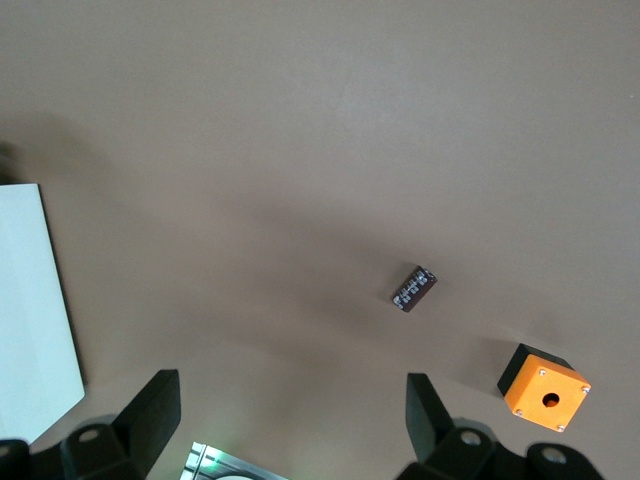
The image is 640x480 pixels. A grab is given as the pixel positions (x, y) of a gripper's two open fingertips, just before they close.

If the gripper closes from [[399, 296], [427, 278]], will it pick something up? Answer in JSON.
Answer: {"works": false, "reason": "too_narrow"}

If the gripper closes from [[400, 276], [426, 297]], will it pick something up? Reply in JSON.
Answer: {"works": true}

